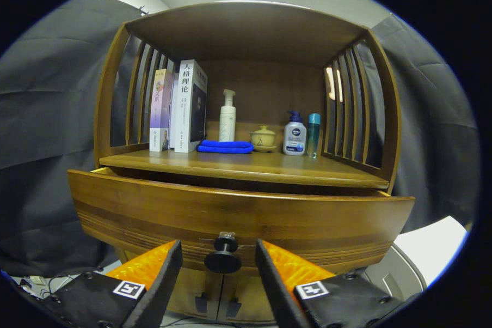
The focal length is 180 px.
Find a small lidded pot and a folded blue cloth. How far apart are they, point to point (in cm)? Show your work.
Small lidded pot: at (263, 139), depth ≈ 46.6 cm
Folded blue cloth: at (225, 146), depth ≈ 42.5 cm
Gap in the image plane ≈ 10.8 cm
Depth gap = 46.6 − 42.5 = 4.1 cm
Straight-line distance = √(gap in the image plane² + depth gap²) = √(10.8² + 4.1²) = 11.6 cm
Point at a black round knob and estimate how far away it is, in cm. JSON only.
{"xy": [223, 259], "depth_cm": 13.6}
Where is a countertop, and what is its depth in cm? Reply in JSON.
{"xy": [246, 169], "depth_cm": 26.0}
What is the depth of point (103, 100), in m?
0.26
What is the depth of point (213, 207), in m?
0.17
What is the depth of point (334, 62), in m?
0.35
